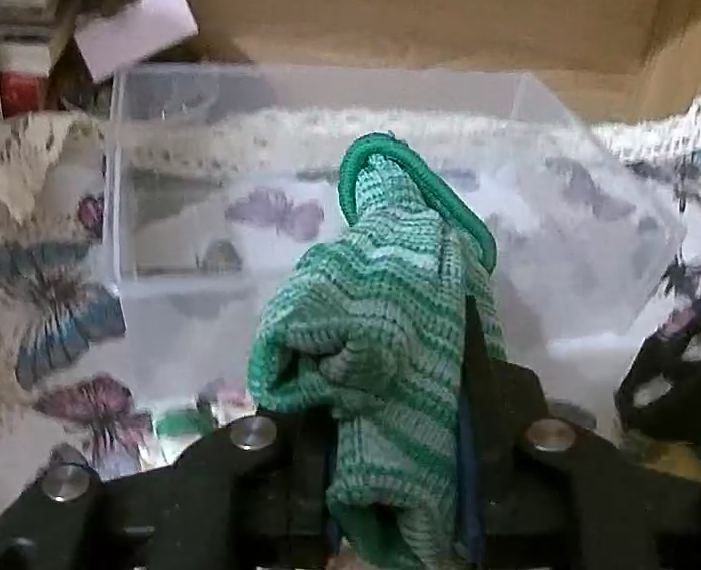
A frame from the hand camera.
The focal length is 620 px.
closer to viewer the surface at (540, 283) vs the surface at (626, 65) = The surface at (540, 283)
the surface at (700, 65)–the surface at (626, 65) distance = 89 millimeters
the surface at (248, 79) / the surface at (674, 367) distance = 254 millimeters
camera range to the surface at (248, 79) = 319 millimeters
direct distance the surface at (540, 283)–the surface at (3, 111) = 297 millimeters
